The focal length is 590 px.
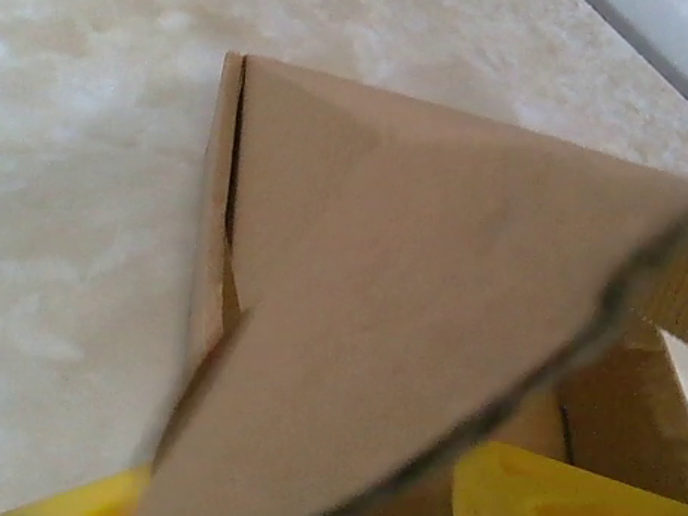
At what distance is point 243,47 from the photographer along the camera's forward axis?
280mm

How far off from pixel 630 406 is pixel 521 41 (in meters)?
0.277

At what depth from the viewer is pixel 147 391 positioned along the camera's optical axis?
178 mm

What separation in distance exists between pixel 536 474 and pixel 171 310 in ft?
0.475

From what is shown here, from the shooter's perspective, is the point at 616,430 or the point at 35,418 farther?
the point at 616,430

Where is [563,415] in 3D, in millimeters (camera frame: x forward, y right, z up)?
(224, 84, -60)

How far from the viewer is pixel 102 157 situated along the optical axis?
0.217 m

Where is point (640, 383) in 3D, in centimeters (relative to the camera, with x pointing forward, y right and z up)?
(19.6, 10.0, -4.2)

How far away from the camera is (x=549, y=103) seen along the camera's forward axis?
0.362 m

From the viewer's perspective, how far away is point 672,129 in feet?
1.338

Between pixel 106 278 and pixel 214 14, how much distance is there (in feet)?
0.514

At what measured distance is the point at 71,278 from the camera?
188mm

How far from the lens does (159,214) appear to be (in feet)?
0.699

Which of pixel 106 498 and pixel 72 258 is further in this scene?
pixel 72 258

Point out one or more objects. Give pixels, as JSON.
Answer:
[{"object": "box", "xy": [410, 262]}]

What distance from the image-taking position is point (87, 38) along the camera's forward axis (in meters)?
0.246

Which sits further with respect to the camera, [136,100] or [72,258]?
[136,100]

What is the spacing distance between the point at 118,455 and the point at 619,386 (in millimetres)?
163
